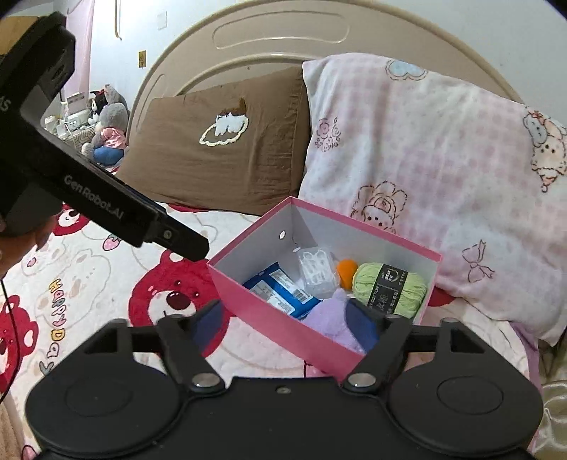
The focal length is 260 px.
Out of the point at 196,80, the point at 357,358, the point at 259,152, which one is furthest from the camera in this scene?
the point at 196,80

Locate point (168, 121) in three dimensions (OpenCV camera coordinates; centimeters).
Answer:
(-35.7, -38.6, 70.3)

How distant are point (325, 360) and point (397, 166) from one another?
0.35 meters

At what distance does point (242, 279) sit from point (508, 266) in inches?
18.40

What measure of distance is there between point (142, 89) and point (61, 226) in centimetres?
65.6

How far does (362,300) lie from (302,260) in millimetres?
136

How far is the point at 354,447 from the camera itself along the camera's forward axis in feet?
0.12

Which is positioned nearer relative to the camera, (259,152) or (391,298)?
(391,298)

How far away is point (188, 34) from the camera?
60.1 centimetres

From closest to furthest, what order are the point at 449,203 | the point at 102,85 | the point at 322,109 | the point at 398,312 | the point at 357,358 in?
the point at 357,358 → the point at 398,312 → the point at 449,203 → the point at 322,109 → the point at 102,85

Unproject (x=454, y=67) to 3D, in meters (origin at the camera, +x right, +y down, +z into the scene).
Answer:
(0.324, -0.336, 0.333)

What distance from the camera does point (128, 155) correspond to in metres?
0.73

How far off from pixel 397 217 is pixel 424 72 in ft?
0.93

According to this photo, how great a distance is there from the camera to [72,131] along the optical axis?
1066 millimetres

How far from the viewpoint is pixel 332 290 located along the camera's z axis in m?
0.43

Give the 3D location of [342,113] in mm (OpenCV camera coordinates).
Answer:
(112, -247, 443)

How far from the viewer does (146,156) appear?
68.9 cm

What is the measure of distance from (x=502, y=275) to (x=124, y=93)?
5.507ft

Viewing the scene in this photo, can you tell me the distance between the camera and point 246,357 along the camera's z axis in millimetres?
362

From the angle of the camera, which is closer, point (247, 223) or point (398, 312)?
point (398, 312)

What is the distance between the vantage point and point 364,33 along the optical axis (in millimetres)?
398

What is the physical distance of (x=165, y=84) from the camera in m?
0.77

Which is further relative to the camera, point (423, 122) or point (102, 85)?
point (102, 85)
